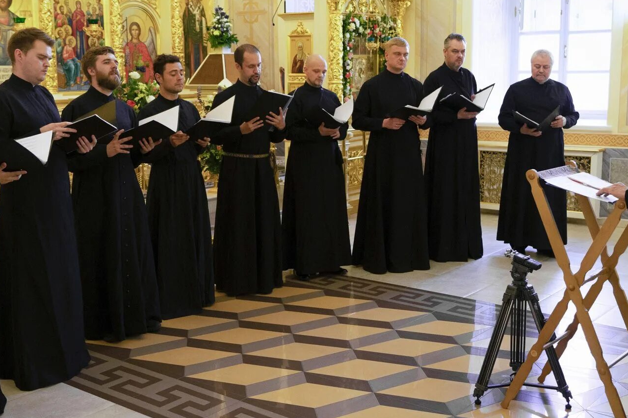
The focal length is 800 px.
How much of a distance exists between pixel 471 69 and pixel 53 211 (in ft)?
26.1

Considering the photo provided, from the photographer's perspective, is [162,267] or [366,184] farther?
[366,184]

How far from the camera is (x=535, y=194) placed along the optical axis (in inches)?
164

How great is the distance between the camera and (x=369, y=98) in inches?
304

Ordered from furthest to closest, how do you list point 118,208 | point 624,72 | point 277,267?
point 624,72 > point 277,267 > point 118,208

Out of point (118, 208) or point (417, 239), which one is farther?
point (417, 239)

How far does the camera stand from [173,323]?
20.0ft

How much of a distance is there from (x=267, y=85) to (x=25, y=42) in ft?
33.6

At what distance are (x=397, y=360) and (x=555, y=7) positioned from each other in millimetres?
7816

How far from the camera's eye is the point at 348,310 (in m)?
6.45

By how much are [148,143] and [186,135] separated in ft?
1.41

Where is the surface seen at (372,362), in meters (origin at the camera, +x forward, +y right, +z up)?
(5.28, 0.38, -1.02)

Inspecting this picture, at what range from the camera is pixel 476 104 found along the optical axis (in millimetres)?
7664

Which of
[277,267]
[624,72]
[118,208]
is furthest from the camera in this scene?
[624,72]

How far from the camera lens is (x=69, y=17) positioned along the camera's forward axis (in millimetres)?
11313

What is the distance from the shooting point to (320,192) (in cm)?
729

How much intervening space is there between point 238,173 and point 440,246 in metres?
2.40

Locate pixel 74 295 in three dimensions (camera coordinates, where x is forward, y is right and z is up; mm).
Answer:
(4911, -1494, -538)

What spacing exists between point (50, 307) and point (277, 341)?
1.67 meters

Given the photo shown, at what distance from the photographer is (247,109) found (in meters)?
6.61

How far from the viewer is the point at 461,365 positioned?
521cm

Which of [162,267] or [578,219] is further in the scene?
[578,219]

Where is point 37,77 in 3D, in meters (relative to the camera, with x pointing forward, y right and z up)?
(4.67, -1.64, 0.78)
